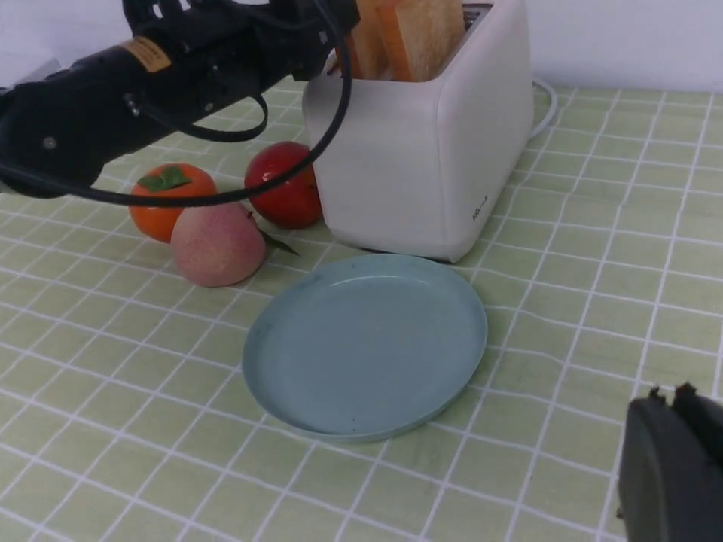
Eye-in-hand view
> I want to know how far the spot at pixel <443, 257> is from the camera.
56.0 cm
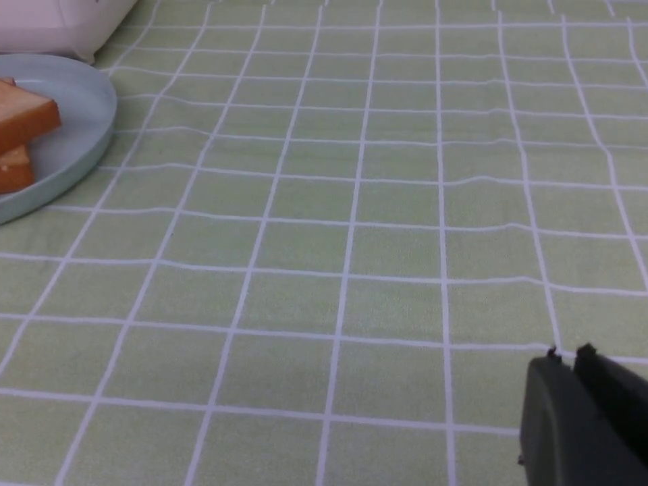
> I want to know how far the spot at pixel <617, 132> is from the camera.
38.0 cm
